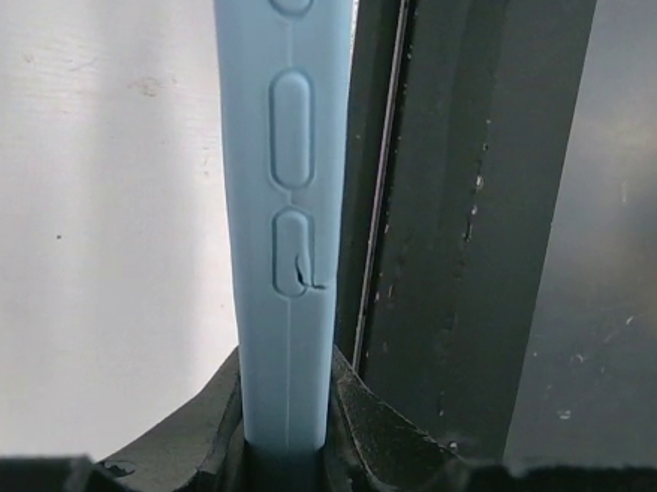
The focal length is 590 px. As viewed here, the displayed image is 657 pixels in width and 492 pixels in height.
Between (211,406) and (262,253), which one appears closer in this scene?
(262,253)

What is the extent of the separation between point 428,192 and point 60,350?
24.3 cm

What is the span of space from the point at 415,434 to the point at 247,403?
25mm

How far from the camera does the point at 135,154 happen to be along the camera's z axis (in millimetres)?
316

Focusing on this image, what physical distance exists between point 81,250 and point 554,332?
0.332m

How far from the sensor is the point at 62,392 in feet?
1.052

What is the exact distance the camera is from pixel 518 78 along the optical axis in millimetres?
392

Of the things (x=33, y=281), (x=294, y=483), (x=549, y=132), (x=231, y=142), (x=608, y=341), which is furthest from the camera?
(x=608, y=341)

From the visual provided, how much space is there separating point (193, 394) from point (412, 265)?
0.529 feet

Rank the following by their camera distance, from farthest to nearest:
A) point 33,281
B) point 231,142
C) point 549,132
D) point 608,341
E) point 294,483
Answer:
point 608,341
point 549,132
point 33,281
point 294,483
point 231,142

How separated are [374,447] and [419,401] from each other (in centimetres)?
34.1

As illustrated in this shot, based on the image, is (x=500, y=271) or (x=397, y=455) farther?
(x=500, y=271)

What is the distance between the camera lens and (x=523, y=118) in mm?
398

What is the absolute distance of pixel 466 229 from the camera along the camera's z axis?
397 mm

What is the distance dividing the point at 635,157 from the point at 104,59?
363 millimetres

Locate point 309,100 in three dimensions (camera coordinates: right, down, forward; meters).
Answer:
(-0.002, -0.015, 0.061)

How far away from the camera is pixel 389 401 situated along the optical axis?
1.308 feet

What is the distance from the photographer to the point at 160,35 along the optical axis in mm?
312

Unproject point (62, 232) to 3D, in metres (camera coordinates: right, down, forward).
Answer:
(-0.144, -0.007, 0.309)

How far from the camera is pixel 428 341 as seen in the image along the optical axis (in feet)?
1.316

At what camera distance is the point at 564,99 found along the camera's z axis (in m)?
0.407

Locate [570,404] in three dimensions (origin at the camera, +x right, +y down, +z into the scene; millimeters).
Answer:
(187, 123, 456)

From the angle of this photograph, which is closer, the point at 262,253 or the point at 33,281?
the point at 262,253
